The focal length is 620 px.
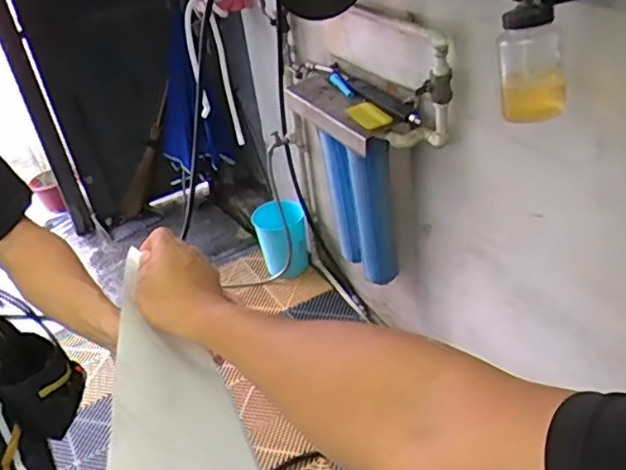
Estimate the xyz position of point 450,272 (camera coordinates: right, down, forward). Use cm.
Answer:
(35.1, 9.6, 158.7)

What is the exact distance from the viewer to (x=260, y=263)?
2244 mm

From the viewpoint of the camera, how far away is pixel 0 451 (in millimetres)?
932

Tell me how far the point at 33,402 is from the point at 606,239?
97.7 cm

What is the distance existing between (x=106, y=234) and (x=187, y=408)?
236.8 cm

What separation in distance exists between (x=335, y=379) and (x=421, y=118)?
3.415ft

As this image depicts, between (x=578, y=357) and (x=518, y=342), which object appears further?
(x=518, y=342)

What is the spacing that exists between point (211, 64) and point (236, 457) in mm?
1886

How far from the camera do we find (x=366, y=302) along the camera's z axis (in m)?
2.009

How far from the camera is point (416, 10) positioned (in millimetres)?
1439

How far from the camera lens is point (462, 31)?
3.880 feet

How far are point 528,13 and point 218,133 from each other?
1902 mm

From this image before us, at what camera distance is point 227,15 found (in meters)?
2.123

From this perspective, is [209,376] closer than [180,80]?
Yes

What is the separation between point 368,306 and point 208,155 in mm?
1167

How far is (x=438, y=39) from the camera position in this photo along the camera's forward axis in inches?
50.08

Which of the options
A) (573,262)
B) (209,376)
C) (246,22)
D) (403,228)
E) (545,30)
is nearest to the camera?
(209,376)

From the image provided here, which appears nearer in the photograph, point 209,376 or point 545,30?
point 209,376

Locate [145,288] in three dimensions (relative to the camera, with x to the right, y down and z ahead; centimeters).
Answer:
(-14.7, 4.7, 54.3)

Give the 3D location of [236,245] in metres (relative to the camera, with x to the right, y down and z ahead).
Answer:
(-0.302, 0.041, 2.449)

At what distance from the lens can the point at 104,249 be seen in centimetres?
269.2

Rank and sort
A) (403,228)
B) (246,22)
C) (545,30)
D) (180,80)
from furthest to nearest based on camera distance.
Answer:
(180,80) > (246,22) > (403,228) > (545,30)

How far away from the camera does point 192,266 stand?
547 mm
